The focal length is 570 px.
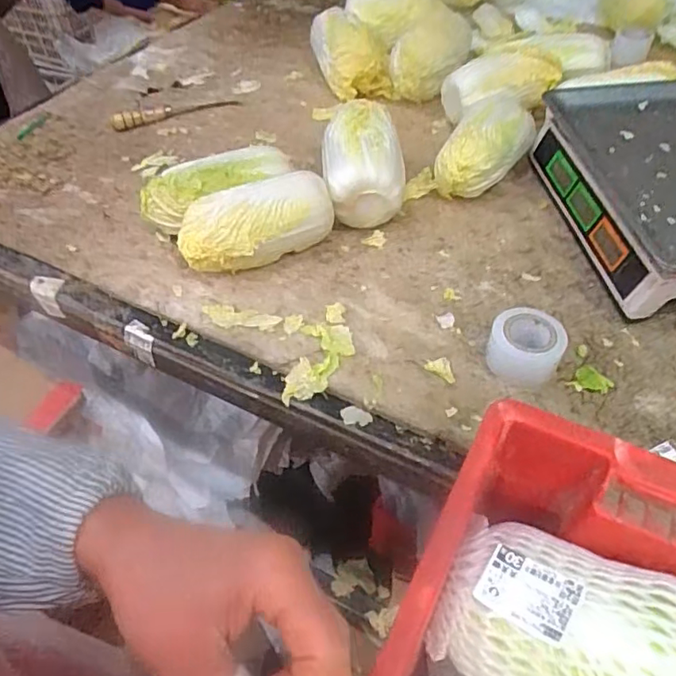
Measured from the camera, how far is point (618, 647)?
0.322 meters

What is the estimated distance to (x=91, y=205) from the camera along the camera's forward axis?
2.480 ft

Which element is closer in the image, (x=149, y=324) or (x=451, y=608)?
(x=451, y=608)

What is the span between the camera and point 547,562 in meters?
0.369

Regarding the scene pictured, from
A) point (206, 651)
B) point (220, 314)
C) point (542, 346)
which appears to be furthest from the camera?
point (220, 314)

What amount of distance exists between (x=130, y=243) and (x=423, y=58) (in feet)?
1.646

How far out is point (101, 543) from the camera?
0.257m

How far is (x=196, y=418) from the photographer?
3.714ft

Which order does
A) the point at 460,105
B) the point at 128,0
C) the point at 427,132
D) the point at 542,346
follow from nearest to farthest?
the point at 542,346, the point at 460,105, the point at 427,132, the point at 128,0

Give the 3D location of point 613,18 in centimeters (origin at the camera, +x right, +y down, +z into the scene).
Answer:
(51.3, -59.4, 105.6)

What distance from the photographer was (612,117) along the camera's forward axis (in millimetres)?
711

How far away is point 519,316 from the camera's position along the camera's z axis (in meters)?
0.550

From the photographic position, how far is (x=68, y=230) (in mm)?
720

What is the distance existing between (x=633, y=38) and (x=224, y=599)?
120.5 cm

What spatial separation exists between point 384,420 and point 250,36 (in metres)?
0.895

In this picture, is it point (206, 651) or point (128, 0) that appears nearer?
point (206, 651)

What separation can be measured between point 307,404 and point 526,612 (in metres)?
0.279

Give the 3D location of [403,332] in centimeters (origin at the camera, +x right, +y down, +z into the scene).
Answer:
(6.9, -0.6, 60.2)

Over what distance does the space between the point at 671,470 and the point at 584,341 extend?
22.6 centimetres

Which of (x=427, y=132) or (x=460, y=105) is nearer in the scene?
(x=460, y=105)

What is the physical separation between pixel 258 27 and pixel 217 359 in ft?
2.440

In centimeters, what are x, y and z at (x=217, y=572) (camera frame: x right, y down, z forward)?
(-5.2, 10.1, 24.4)

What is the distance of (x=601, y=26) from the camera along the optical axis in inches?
42.51
